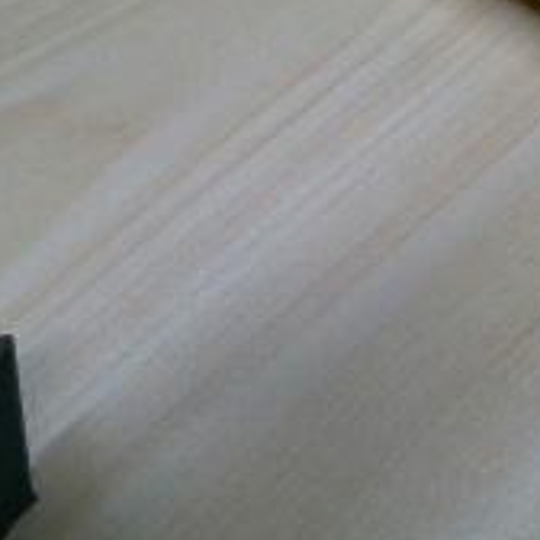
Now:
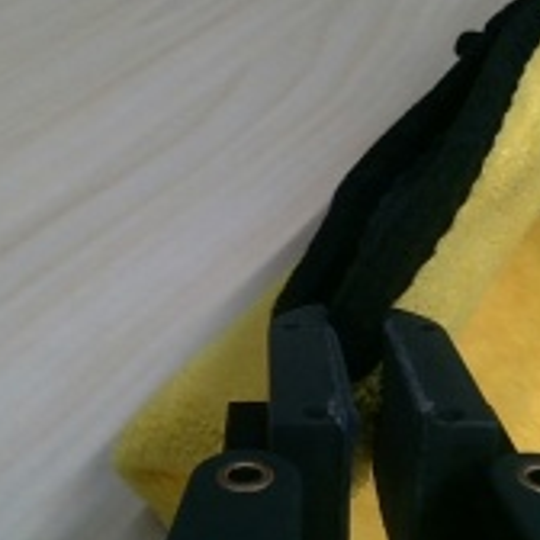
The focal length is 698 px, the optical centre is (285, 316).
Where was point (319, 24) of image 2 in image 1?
out of view
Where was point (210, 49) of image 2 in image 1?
out of view
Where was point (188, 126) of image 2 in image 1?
out of view
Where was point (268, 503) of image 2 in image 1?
on the gripper
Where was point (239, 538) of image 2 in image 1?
on the gripper
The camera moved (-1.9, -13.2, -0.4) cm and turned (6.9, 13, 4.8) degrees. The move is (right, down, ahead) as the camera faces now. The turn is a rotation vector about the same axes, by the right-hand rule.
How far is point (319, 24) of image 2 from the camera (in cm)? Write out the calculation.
Match in image 1: out of view, so can't triangulate
Depth ≈ 30.9 cm
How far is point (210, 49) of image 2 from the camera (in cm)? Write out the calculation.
Match in image 1: out of view, so can't triangulate
Depth ≈ 28.7 cm
